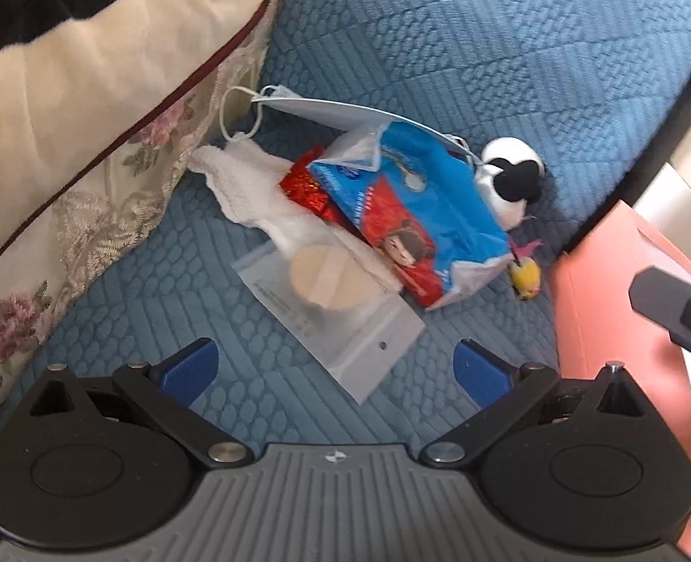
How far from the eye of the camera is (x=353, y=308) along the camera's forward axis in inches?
9.62

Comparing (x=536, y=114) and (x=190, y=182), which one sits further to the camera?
(x=536, y=114)

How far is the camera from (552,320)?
1.035ft

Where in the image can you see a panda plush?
(511, 179)

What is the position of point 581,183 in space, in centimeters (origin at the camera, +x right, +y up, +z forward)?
(22.8, 9.0, 29.4)

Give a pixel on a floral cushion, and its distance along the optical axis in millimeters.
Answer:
(92,204), 170 millimeters

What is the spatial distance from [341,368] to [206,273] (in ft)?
0.340

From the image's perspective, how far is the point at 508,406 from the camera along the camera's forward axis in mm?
76

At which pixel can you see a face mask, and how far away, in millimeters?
(329, 112), 260 millimeters

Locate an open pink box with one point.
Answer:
(600,302)

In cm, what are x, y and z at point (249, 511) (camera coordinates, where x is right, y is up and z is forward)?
(-1.4, -3.5, 4.7)

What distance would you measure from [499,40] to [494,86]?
4.4 centimetres

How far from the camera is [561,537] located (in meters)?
0.037

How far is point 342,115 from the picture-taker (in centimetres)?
25.7

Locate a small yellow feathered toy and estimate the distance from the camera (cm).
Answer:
(526, 273), 31.1 cm

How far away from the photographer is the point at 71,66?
0.348ft

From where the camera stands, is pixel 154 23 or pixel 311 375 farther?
pixel 311 375

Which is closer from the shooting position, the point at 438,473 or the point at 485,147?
the point at 438,473

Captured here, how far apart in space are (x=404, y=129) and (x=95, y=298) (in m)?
0.240

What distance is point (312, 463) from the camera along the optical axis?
5.9 cm

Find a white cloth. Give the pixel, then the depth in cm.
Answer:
(250, 184), 26.6 cm

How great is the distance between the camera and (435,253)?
0.851ft

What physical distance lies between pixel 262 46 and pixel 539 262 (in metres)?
0.338
